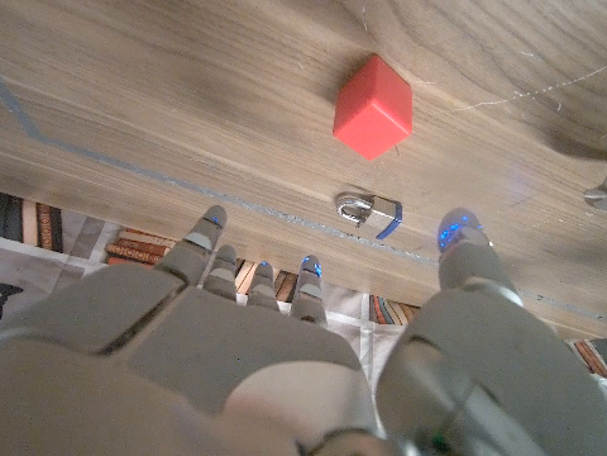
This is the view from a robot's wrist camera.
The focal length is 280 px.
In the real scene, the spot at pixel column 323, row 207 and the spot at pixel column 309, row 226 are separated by 6.2 centimeters, point to point.
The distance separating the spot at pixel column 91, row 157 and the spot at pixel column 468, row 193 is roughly 45.9 centimeters.
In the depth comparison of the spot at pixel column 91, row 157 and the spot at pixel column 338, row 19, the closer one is the spot at pixel column 338, row 19.
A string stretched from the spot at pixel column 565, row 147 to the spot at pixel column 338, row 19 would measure 21.1 centimeters.
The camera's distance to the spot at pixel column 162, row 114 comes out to 28.0 centimeters.
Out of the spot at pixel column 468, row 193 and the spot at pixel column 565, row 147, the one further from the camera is the spot at pixel column 468, row 193.
